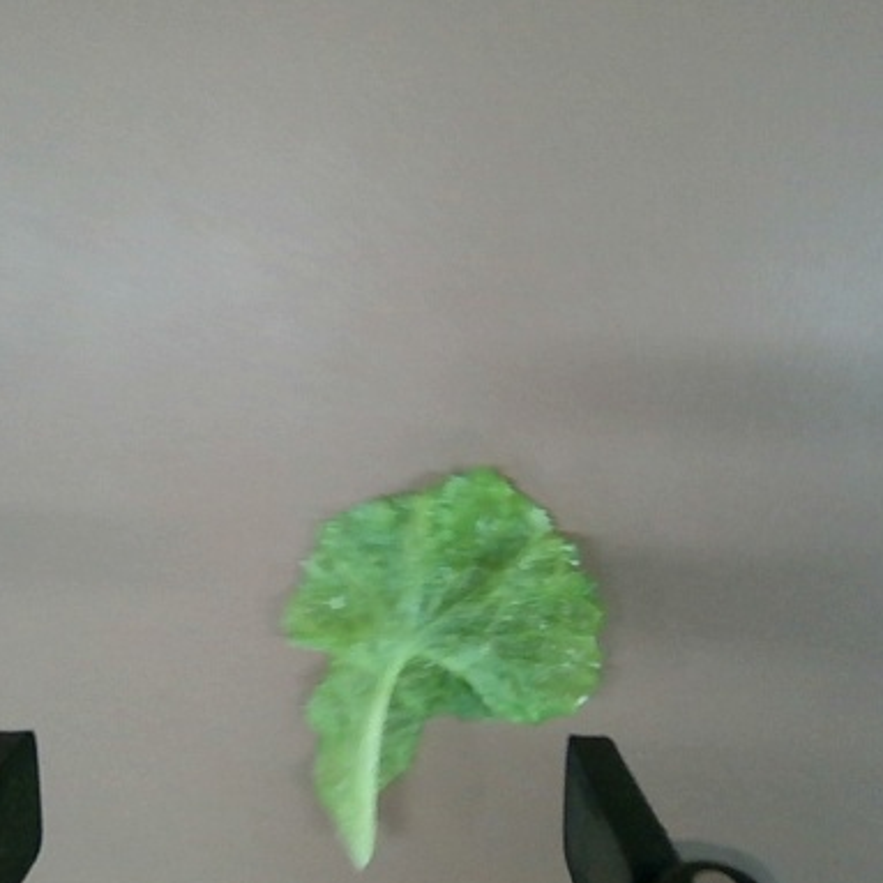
The leaf at pixel (450,625) lies to the gripper's right.
The leaf at pixel (450,625) is at a depth of 37 cm.
